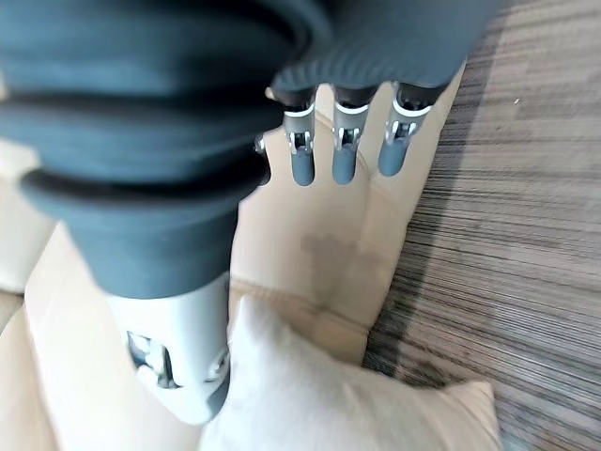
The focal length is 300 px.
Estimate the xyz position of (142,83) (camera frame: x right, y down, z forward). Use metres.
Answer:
(-0.021, -0.022, 0.042)

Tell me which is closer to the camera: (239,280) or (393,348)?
(239,280)

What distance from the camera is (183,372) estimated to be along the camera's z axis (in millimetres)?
74

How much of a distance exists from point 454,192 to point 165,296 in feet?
2.006

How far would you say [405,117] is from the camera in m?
0.131

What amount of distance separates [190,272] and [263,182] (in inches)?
1.21

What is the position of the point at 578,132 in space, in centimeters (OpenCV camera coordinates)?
(48.2, -17.5, 48.7)

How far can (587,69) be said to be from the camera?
510 mm

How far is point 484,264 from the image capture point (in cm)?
49.2

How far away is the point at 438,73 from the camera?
84 mm

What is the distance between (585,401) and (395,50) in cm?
53.1

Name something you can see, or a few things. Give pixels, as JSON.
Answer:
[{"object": "cushion", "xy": [347, 396]}]

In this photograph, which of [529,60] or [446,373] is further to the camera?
[529,60]

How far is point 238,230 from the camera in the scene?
0.268m

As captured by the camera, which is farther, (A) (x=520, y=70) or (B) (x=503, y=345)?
(A) (x=520, y=70)

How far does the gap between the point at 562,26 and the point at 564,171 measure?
1.050 ft

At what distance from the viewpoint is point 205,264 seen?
0.062 meters

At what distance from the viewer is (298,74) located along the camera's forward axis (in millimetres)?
75
